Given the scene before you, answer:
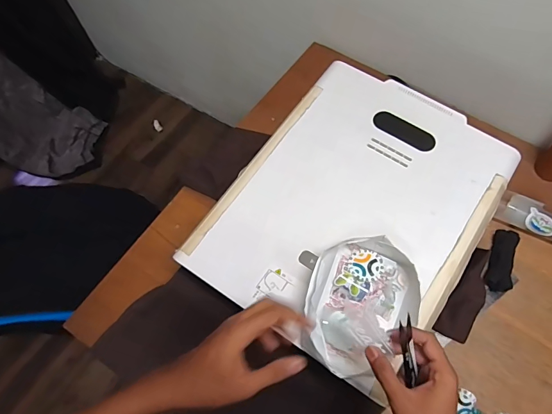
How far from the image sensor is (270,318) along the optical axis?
0.399 meters

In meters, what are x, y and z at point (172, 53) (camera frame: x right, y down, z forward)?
(-0.506, -0.755, 1.958)

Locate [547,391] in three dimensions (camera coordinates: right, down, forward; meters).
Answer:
(0.495, 0.337, 0.641)

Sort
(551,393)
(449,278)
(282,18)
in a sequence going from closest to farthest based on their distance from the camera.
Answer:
1. (449,278)
2. (551,393)
3. (282,18)

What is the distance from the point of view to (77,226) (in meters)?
1.398

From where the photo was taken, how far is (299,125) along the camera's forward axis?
709mm

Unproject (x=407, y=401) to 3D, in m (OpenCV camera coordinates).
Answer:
(0.138, 0.204, 0.380)

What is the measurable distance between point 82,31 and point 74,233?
1.295 m

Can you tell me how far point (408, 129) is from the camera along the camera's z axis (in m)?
0.693

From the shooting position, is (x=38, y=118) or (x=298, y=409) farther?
(x=38, y=118)

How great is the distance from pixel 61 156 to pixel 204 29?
0.900 meters

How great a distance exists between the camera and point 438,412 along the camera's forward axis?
368 millimetres

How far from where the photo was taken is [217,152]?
0.884 metres

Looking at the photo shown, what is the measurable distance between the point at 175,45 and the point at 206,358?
186.4 centimetres

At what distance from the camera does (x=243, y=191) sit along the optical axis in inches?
26.36

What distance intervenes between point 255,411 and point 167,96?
5.706 ft

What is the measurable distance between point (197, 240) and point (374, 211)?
300 mm

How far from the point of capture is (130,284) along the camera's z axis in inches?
32.72

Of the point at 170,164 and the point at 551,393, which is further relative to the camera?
the point at 170,164

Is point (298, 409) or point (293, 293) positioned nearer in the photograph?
point (293, 293)

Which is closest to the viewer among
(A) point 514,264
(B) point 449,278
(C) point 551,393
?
(B) point 449,278

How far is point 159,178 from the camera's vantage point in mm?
1840

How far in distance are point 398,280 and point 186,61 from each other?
1.716 m
